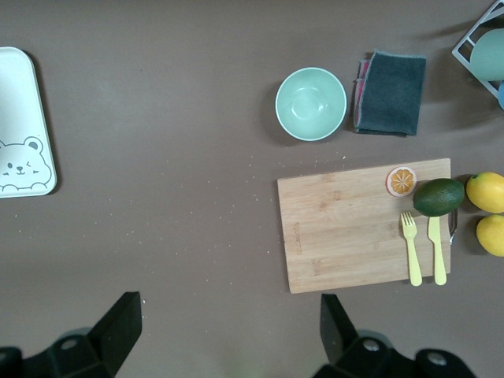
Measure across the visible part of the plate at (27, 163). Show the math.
Physical size ≈ 25.8 cm
Edges: (28, 57), (28, 195)
Size in the image = 195 - 57 = 138 px
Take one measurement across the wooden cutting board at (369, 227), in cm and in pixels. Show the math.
Physical size ≈ 23.5 cm
Edges: (362, 168), (377, 282)
Size in the image = sqrt((377 - 362)^2 + (282 - 168)^2) = 115 px
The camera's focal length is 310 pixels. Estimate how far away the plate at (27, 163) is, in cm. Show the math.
Depth = focal length * physical size / size in the image = 310 * 25.8 / 138 = 58.0 cm
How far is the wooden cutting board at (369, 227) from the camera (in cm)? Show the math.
Depth = focal length * physical size / size in the image = 310 * 23.5 / 115 = 63.3 cm
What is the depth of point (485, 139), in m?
0.57
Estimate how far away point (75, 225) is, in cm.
61.1
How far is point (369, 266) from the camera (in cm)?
60.9
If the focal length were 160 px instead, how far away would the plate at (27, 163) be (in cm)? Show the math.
Depth = focal length * physical size / size in the image = 160 * 25.8 / 138 = 29.9 cm
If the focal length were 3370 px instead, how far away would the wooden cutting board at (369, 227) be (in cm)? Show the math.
Depth = focal length * physical size / size in the image = 3370 * 23.5 / 115 = 688.7 cm
